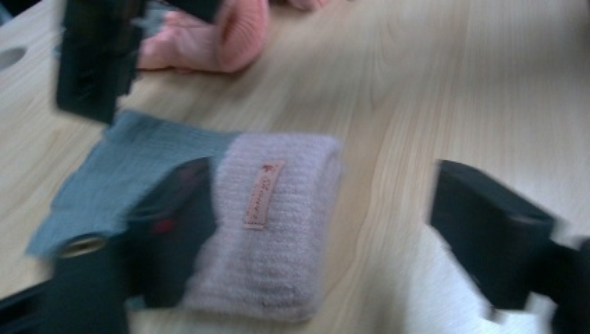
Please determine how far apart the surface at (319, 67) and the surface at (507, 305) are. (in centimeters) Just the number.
18.8
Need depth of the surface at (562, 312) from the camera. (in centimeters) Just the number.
6.1
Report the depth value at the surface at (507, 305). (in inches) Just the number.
2.7
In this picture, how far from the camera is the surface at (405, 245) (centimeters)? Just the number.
13.5
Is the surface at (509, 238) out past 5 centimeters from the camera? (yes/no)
yes
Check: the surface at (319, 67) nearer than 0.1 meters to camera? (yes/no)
no
